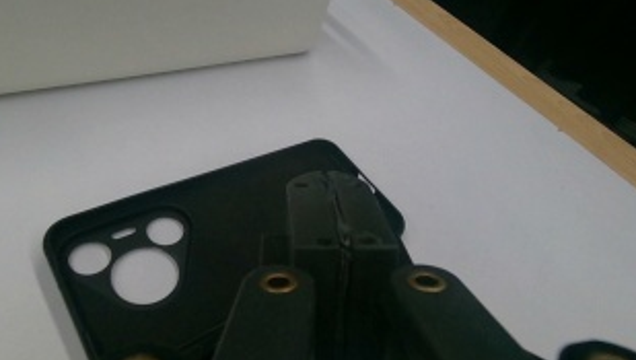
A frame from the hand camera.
**distance from camera to pixel 418,116? Tell me briefly.**
It's roughly 334 mm from the lens.

**Checking: how far is the bin seen at 85,7 from my camera right now? Tell me briefly.**
It's roughly 222 mm from the lens.

**Does pixel 159,208 lie beyond 500 mm of the camera? Return a boolean.**
false

